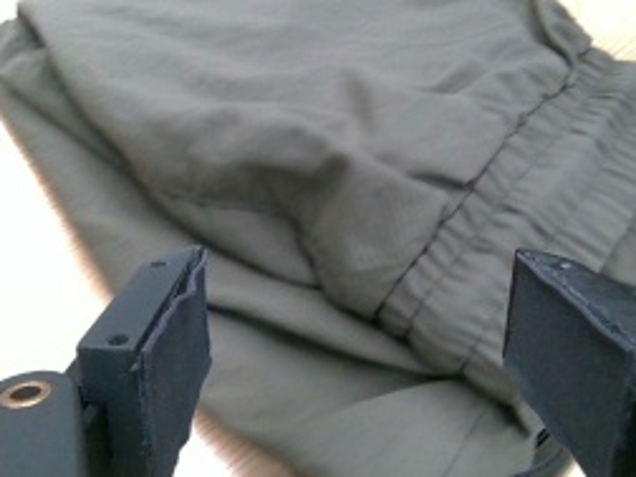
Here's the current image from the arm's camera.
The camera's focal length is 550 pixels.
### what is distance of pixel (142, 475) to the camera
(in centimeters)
6.9 centimeters

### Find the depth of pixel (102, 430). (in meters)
0.066 meters

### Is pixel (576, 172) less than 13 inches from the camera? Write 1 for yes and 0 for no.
1

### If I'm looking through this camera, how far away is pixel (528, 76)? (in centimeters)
26.6 centimeters

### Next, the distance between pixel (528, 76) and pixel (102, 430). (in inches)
10.2 inches

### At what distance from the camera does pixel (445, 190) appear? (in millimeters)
211 millimeters

